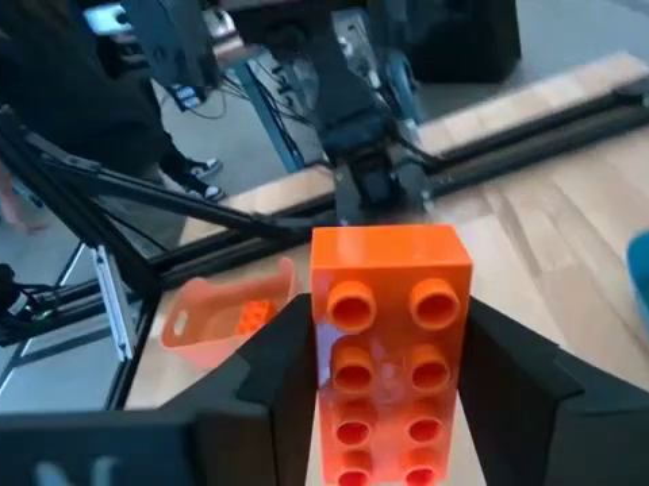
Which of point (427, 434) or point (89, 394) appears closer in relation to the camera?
point (427, 434)

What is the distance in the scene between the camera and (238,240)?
624 millimetres

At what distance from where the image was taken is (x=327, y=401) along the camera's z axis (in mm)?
87

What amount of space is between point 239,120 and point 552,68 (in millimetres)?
1968

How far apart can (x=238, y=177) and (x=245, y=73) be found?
84.4cm

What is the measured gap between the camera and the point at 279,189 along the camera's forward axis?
0.704 metres

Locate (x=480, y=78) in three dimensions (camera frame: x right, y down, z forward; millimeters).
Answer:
(845, -889, 2289)

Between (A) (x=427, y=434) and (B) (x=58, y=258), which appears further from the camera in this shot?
(B) (x=58, y=258)

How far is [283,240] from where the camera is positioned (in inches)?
22.91

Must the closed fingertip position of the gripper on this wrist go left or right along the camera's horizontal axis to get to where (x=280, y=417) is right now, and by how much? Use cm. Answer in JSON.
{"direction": "left", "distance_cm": 2.2}

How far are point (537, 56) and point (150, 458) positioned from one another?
2856 mm

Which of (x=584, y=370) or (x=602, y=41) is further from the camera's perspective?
(x=602, y=41)

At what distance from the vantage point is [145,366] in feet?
1.792

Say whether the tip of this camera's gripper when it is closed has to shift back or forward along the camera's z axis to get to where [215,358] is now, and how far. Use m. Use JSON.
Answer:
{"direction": "forward", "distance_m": 0.351}

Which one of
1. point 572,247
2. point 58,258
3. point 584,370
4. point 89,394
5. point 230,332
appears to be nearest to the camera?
point 584,370

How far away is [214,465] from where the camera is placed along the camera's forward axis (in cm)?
3.9

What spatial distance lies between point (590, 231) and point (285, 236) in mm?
354

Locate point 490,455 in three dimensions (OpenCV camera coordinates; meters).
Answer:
(0.031, 0.040, 0.079)

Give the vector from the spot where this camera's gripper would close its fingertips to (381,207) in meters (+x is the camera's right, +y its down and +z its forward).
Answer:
(0.058, -0.064, 0.446)

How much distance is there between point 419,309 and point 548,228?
17.07 inches

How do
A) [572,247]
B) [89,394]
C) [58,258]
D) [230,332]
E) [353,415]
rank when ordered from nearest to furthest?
[353,415]
[572,247]
[230,332]
[89,394]
[58,258]

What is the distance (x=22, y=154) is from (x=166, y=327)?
25.1 centimetres

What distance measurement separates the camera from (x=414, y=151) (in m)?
0.564

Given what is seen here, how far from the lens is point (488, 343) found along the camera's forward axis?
0.080 metres

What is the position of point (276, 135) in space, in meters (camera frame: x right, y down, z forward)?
(-0.199, -0.452, 1.830)

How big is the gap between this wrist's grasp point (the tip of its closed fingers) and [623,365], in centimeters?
31.8

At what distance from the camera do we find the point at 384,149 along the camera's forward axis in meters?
0.517
